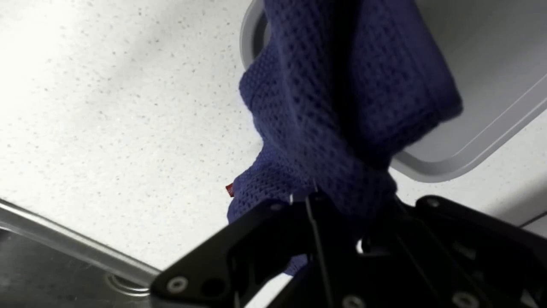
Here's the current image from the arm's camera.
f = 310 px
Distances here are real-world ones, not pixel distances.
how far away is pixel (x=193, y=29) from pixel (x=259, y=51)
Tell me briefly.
The straight-line distance between pixel (x=259, y=51) and pixel (x=193, y=29) is 5.7 centimetres.
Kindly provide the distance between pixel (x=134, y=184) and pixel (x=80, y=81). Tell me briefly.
Going straight from pixel (x=134, y=184) to pixel (x=80, y=81) covers 12.4 centimetres.
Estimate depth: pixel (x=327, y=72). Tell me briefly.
Pixel (x=327, y=72) sits 11.6 centimetres from the camera.
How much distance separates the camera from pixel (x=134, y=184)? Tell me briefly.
Pixel (x=134, y=184) appears at a camera distance of 34.9 centimetres.
